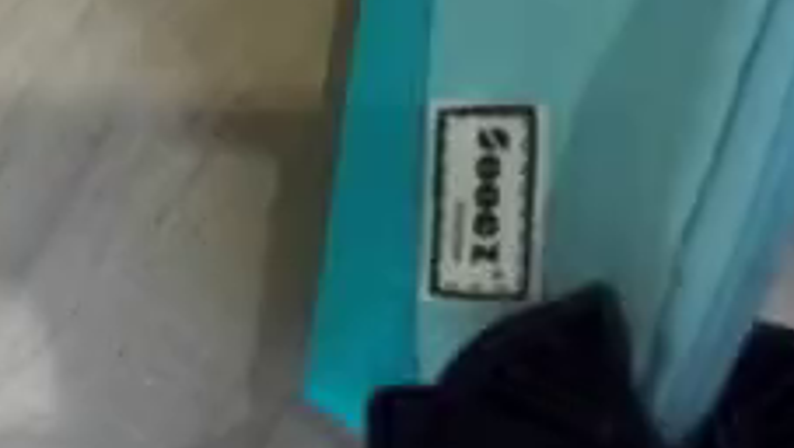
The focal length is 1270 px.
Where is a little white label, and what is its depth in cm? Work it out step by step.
Position in the image: (484, 201)
Endpoints: (480, 298), (489, 106)
Size in pixels = sqrt((489 - 480)**2 + (298 - 106)**2) = 192 px
Real size ~ 3.1 cm
Depth = focal length * real size / size in pixels = 1270 * 3.1 / 192 = 20.5 cm
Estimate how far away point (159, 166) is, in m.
0.243
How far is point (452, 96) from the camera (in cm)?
21.0
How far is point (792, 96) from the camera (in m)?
0.176
